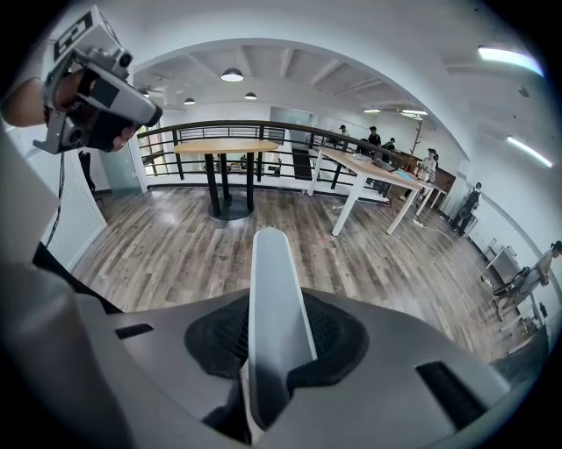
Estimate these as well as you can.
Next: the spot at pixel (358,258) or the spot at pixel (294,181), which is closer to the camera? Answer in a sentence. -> The spot at pixel (358,258) is nearer the lens.
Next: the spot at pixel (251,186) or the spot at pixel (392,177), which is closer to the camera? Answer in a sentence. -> The spot at pixel (392,177) is nearer the lens.
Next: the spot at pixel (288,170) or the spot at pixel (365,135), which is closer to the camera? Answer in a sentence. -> The spot at pixel (288,170) is nearer the lens.
